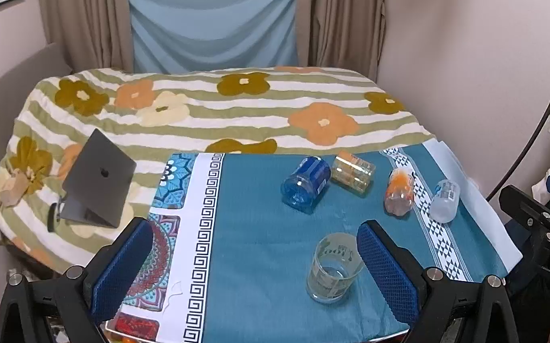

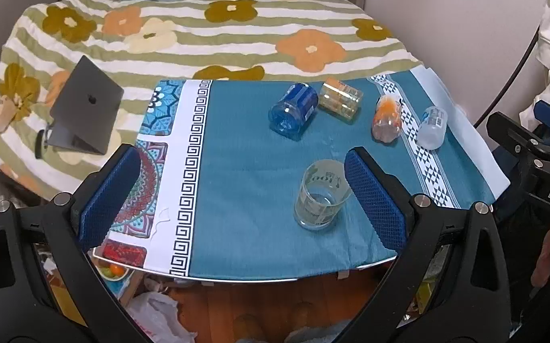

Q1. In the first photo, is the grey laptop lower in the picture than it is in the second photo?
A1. Yes.

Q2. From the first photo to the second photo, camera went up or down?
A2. Down.

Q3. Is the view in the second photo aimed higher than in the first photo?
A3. No.

